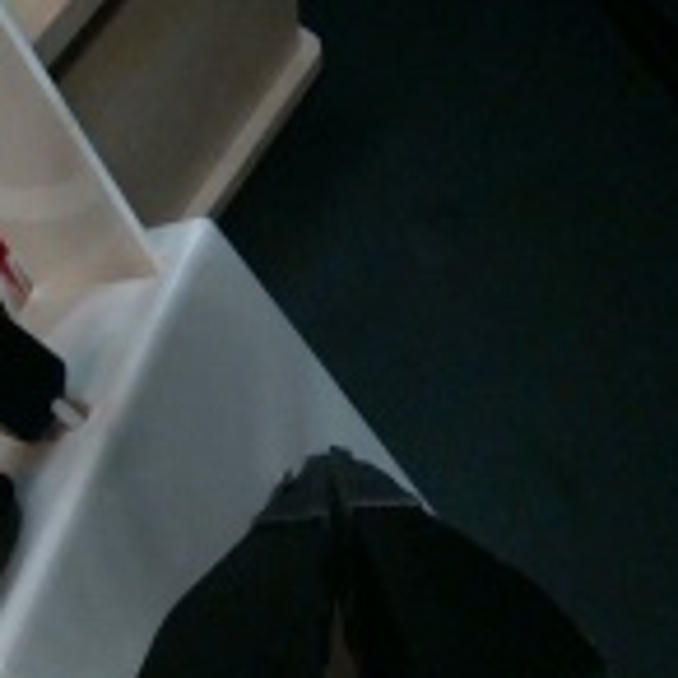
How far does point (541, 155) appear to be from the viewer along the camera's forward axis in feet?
0.898

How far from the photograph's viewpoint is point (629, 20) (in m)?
0.302

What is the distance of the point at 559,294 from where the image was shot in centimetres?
24.9

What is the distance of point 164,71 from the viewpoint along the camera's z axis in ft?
0.698

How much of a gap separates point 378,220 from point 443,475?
0.077 meters

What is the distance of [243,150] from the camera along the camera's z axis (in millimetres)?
253

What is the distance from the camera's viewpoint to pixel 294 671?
7.8 centimetres

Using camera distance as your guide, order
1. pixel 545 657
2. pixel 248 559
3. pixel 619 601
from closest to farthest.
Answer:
pixel 545 657 → pixel 248 559 → pixel 619 601

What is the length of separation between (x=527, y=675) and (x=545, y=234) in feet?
0.647

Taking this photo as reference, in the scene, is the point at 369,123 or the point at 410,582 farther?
the point at 369,123

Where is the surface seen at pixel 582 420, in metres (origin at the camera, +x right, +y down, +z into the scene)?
(0.075, 0.019, 0.229)

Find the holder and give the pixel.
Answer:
(229,443)

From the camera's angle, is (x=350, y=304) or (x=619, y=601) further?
(x=350, y=304)

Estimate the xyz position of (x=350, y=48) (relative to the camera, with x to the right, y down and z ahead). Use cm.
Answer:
(0.4, -8.7, 30.1)

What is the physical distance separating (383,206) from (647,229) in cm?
9.1

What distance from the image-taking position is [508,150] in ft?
0.902

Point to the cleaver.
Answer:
(30, 118)

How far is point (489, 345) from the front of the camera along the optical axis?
0.792 feet

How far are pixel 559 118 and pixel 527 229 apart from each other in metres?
0.042
